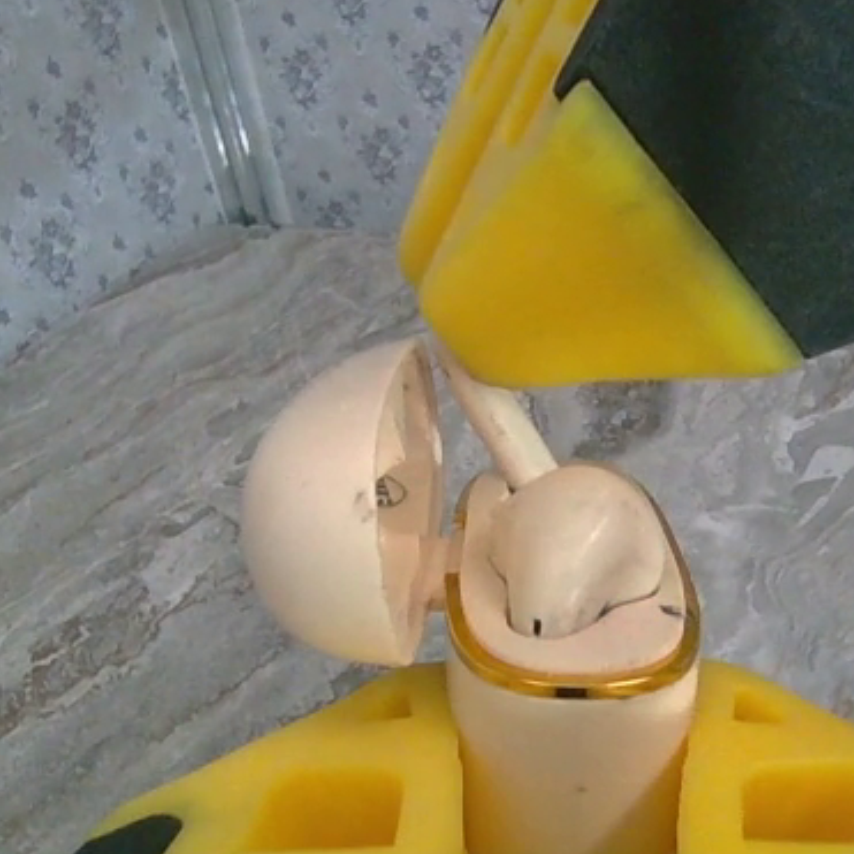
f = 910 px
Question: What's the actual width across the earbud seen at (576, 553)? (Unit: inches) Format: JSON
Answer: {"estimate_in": 0.6}

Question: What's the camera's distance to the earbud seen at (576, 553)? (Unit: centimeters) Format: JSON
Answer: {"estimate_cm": 7.3}

